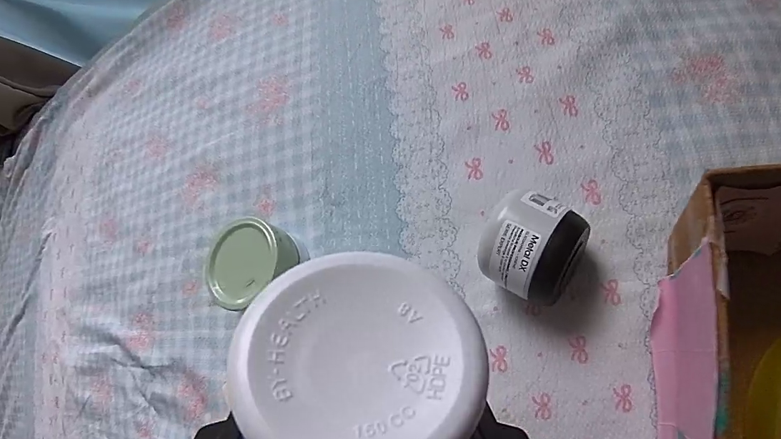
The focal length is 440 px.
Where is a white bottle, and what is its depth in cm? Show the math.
Position in the image: (356, 372)
Edges: (229, 351), (484, 408)
Size in the image = sqrt((484 - 229)^2 + (408 - 351)^2) = 261 px
Physical size ≈ 5.2 cm
Depth = focal length * physical size / size in the image = 440 * 5.2 / 261 = 8.8 cm
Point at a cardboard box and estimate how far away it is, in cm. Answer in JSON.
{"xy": [694, 247], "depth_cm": 14.2}
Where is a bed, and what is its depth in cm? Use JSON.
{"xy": [501, 39], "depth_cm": 27.8}
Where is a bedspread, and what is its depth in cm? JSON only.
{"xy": [323, 89], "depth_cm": 34.7}
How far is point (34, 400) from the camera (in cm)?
51.9
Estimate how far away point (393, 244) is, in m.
0.295
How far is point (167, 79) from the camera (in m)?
0.472
